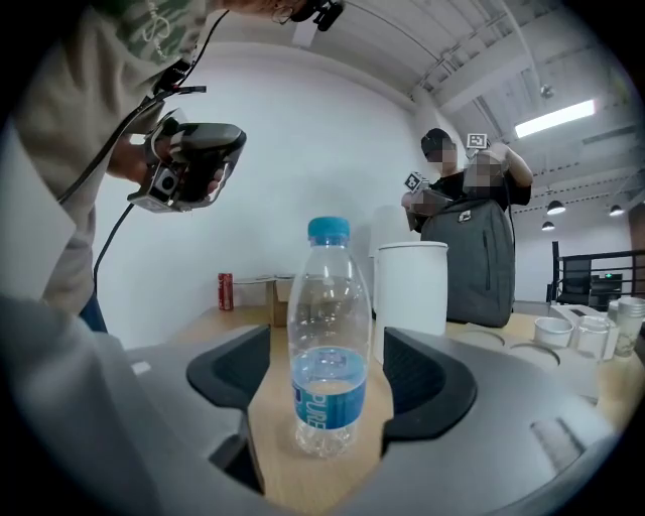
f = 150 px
depth order the spot at pixel (205, 296) vs the spot at pixel (368, 205) - farther: The spot at pixel (368, 205)
nearer the camera, the spot at pixel (405, 278) or the spot at pixel (235, 233): The spot at pixel (405, 278)
the spot at pixel (421, 298) range from camera: 21 centimetres
the spot at pixel (417, 215) camera range: 56 centimetres
viewer distance to the spot at pixel (230, 196): 60 centimetres
est. distance the spot at pixel (417, 215) to the spot at pixel (368, 205): 34 centimetres
straight-line distance the spot at pixel (421, 298) to the spot at pixel (405, 278): 4 centimetres
